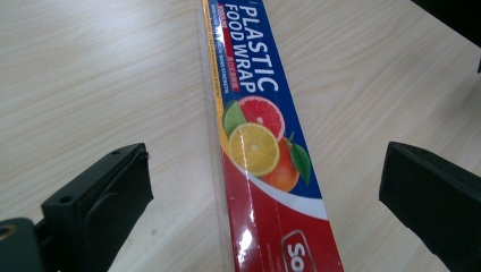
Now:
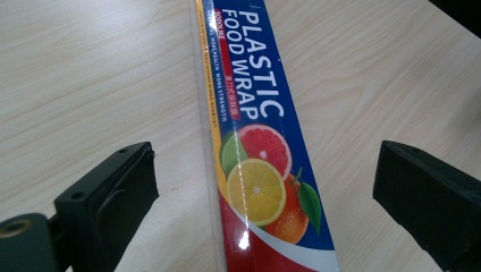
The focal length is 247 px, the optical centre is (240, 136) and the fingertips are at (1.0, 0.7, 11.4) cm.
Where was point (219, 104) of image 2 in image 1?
[222, 80]
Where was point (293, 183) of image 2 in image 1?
[286, 143]
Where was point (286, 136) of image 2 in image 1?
[280, 106]
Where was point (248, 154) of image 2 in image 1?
[247, 119]
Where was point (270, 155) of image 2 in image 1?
[266, 121]
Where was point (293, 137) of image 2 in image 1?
[286, 107]
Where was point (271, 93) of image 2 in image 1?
[267, 72]
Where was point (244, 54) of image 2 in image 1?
[244, 41]
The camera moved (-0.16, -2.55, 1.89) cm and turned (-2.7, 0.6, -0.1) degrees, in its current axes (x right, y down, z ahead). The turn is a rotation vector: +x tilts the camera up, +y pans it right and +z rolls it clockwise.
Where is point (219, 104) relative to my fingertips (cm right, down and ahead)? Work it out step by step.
In image 1: (222, 80)
Lens distortion: small
Without the rotation = (222, 80) rotated by (2.7, -0.6, 0.1) degrees = (219, 68)
Parallax in y = 68 - 104 = -36 px
Pixels from centre = 68 - 136 = -68 px
Depth = (focal length * move down - pixels from centre * move ahead) / parallax = (247 * (-2.55) - (-68) * 1.89) / (-36) = (-629.85 - (-128.52)) / (-36) = -501.33 / (-36) = 13.9 cm
Right of the camera = (x - centre x) * depth / focal length = (219 - 240) * 13.9 / 247 = -1.2 cm
Down from the camera = (y - centre y) * depth / focal length = (104 - 136) * 13.9 / 247 = -1.8 cm
Offset = (right, down, depth) - fingertips = (-1.2, -1.8, 13.9) - (1.0, 0.7, 11.4) = (-2.2, -2.5, 2.5) cm
If I closed now, would that point be between the fingertips? no
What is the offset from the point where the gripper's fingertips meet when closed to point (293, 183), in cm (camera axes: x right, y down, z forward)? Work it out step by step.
In image 1: (286, 143)
Lens distortion: small
Without the rotation = (286, 143) rotated by (2.7, -0.6, 0.1) degrees = (283, 131)
Parallax in y = 131 - 183 = -52 px
Pixels from centre = 131 - 136 = -5 px
Depth = (focal length * move down - pixels from centre * move ahead) / parallax = (247 * (-2.55) - (-5) * 1.89) / (-52) = (-629.85 - (-9.45)) / (-52) = -620.4 / (-52) = 11.9 cm
Right of the camera = (x - centre x) * depth / focal length = (293 - 240) * 11.9 / 247 = 2.6 cm
Down from the camera = (y - centre y) * depth / focal length = (183 - 136) * 11.9 / 247 = 2.3 cm
Offset = (right, down, depth) - fingertips = (2.6, 2.3, 11.9) - (1.0, 0.7, 11.4) = (1.6, 1.6, 0.5) cm
If I closed now, would that point be between the fingertips? maybe
